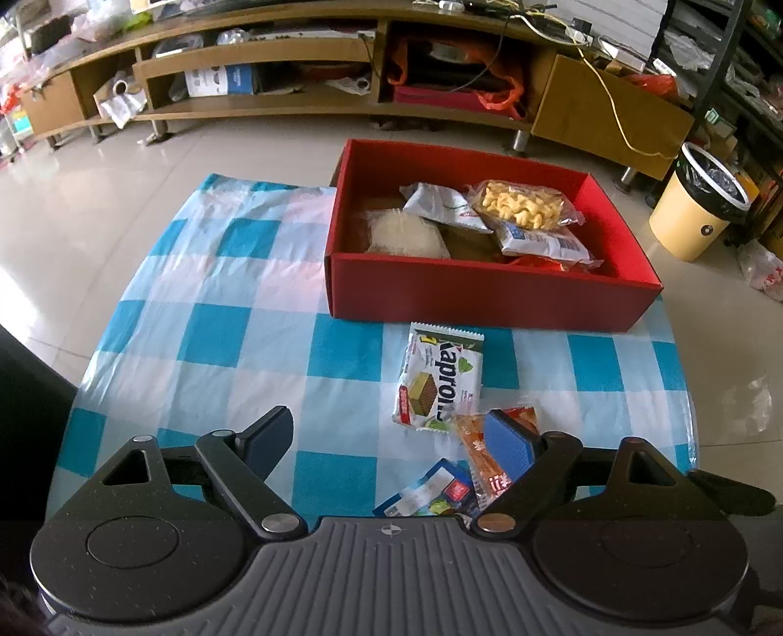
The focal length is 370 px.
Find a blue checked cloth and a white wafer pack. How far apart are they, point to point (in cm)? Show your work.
Blue checked cloth: pixel (216, 338), depth ~ 27.3 cm
White wafer pack: pixel (441, 377), depth ~ 25.7 cm
Gap in the image plane ~ 17.9 cm
Depth gap = 27.3 - 25.7 = 1.6 cm
Distance = sqrt(gap in the image plane**2 + depth gap**2) = sqrt(17.9**2 + 1.6**2) = 18.0 cm
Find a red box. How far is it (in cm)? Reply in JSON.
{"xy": [490, 299], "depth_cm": 27.0}
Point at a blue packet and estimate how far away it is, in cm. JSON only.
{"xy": [431, 494], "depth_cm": 22.1}
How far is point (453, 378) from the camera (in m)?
0.258
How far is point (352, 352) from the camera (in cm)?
27.9
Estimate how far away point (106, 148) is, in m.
0.903
